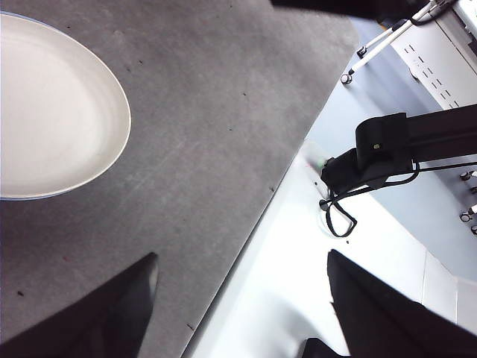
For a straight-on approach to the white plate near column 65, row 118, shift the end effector 18.4 cm left and 0.7 cm up.
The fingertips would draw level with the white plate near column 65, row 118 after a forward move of 24.2 cm.
